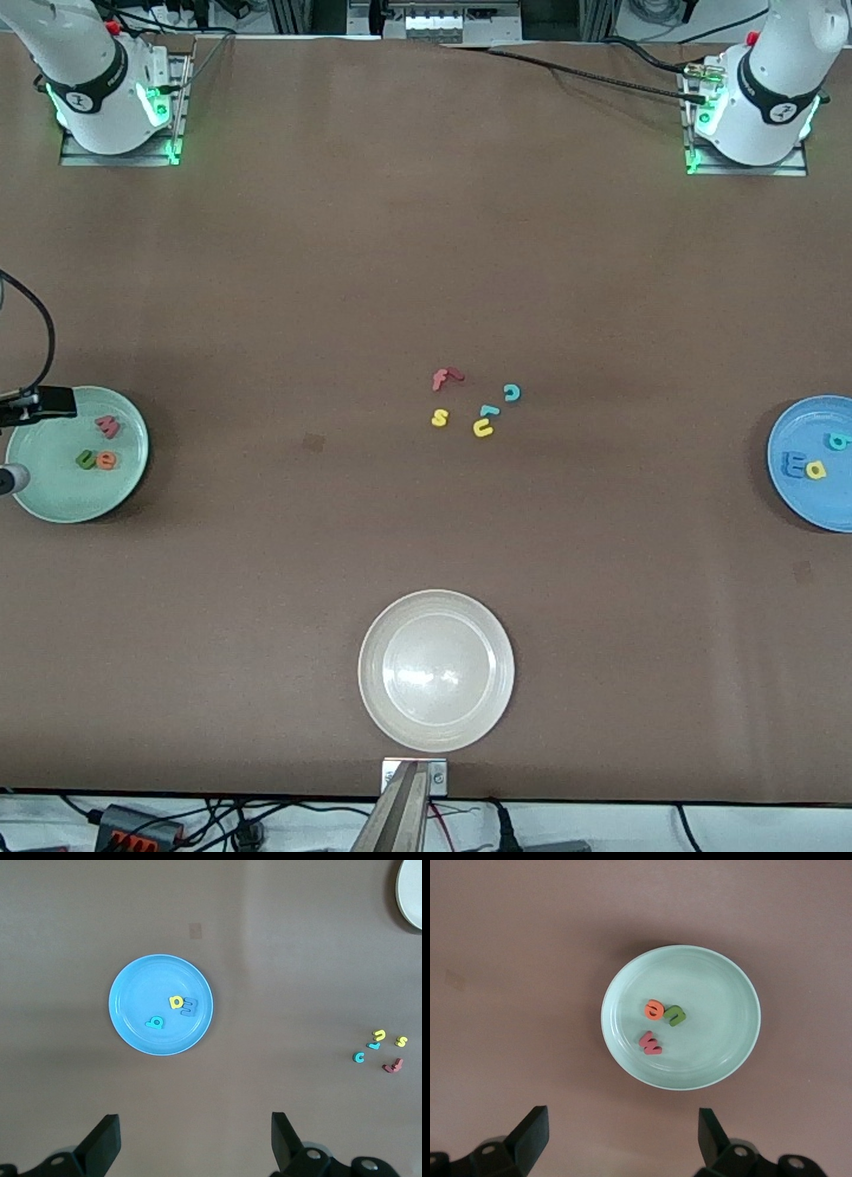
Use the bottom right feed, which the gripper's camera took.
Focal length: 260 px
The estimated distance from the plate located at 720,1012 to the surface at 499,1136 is 18.0 inches.
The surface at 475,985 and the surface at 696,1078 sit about 13.4 inches from each other.
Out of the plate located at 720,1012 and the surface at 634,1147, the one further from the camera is the surface at 634,1147.
